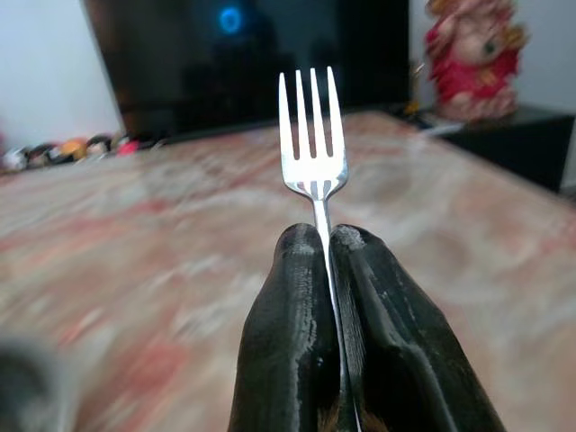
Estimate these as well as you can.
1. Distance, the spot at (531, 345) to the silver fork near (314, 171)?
16.9 cm
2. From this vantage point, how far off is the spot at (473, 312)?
22.6 cm
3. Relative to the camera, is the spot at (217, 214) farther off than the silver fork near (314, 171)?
Yes
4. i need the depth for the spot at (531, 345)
19.9 cm
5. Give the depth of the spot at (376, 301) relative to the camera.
6.5 cm
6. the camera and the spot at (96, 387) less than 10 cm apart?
No
